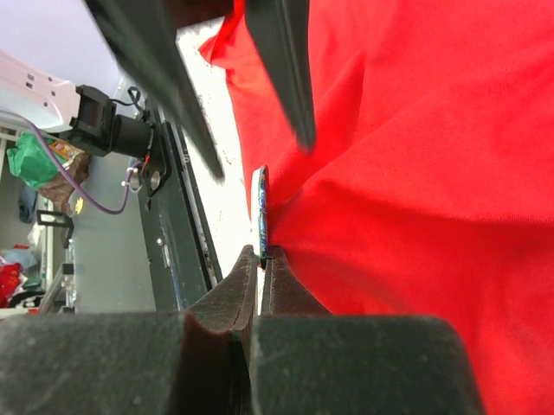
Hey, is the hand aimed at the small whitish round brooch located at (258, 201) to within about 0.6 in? nope
